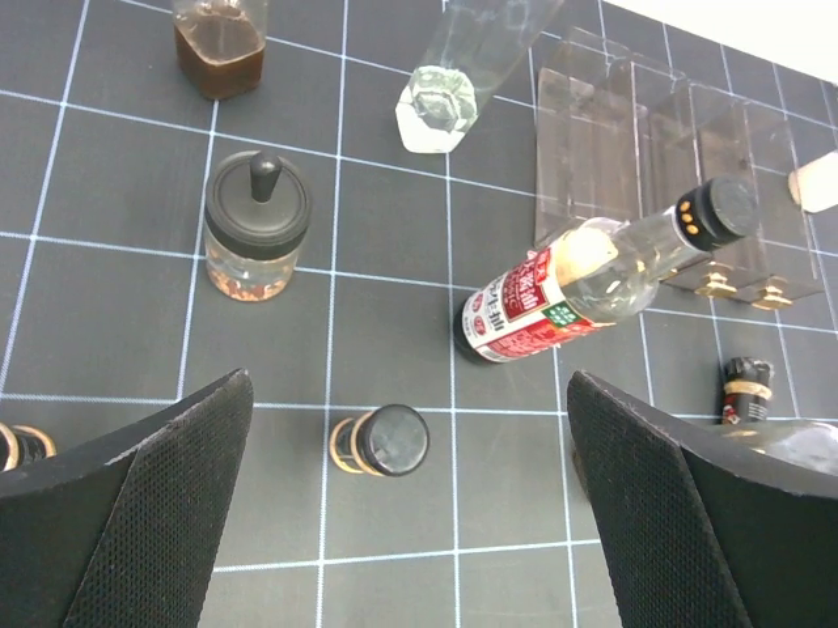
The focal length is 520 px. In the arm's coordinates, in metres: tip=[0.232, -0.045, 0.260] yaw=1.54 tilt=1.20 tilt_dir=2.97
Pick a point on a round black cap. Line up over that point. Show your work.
Round black cap: pixel (394, 438)
Where the gripper would land: (293, 437)
Gap right in the image ≈ 0.043 m
Gap up in the image ≈ -0.006 m
Image right, in the arm's axes = (cos(yaw), sin(yaw)) = (cos(1.54), sin(1.54)) = (0.031, 1.000)
Image up, in the arm's axes = (-sin(yaw), cos(yaw)) = (-1.000, 0.031)
Move = gap right * image right + gap up * image up = 0.043 * (0.031, 1.000) + (-0.006) * (-1.000, 0.031) = (0.007, 0.043) m
Target = tip + move = (0.232, -0.045) + (0.007, 0.043) = (0.239, -0.002) m
Distance to move = sqrt(0.007^2 + 0.043^2) = 0.044 m
Already lined up (within 0.02 m)? 0.044 >= 0.02, so no
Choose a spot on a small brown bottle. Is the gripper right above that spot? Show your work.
Small brown bottle: pixel (219, 33)
Where the gripper would land: (293, 437)
Gap right in the image ≈ -0.083 m
Gap up in the image ≈ 0.277 m
Image right, in the arm's axes = (cos(yaw), sin(yaw)) = (cos(1.54), sin(1.54)) = (0.031, 1.000)
Image up, in the arm's axes = (-sin(yaw), cos(yaw)) = (-1.000, 0.031)
Move = gap right * image right + gap up * image up = -0.083 * (0.031, 1.000) + 0.277 * (-1.000, 0.031) = (-0.280, -0.074) m
Target = tip + move = (0.232, -0.045) + (-0.280, -0.074) = (-0.048, -0.119) m
Distance to move = sqrt((-0.280)^2 + (-0.074)^2) = 0.290 m
Lined up (within 0.02 m)? 0.290 >= 0.02, so no
